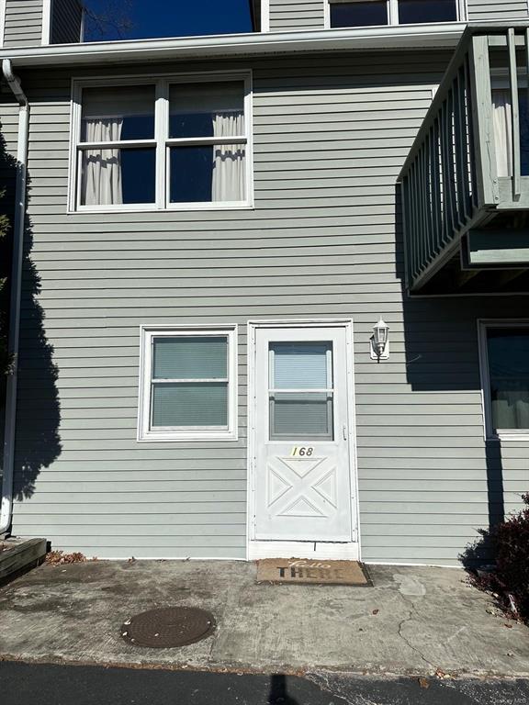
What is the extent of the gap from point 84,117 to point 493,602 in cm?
632

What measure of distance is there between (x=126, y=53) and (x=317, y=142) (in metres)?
2.26

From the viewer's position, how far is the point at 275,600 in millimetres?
3869

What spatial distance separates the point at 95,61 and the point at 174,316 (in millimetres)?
2953

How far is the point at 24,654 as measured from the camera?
10.1 ft

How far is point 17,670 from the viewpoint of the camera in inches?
115

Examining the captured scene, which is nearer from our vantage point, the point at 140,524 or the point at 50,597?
the point at 50,597

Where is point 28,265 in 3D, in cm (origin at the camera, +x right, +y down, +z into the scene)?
(-254, -93, 527)

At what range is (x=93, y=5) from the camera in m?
7.72

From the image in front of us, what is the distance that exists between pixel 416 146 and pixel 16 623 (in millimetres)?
5089

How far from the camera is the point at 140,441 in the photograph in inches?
196

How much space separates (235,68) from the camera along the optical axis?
17.7 ft

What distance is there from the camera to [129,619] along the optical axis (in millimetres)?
3547

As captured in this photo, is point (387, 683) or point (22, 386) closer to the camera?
point (387, 683)

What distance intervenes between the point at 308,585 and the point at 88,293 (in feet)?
11.8

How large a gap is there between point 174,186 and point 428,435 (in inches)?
149

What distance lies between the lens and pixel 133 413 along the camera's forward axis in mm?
5035

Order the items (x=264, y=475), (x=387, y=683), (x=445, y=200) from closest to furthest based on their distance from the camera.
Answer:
(x=387, y=683), (x=445, y=200), (x=264, y=475)

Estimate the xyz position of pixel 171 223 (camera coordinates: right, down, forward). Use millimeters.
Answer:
(-1000, -1384, 5258)

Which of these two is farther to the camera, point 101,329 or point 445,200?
point 101,329

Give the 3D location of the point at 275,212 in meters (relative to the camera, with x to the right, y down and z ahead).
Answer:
(0.11, -1.49, 5.22)

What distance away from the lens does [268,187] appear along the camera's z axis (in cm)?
526

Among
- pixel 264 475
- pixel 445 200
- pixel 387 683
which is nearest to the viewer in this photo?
pixel 387 683
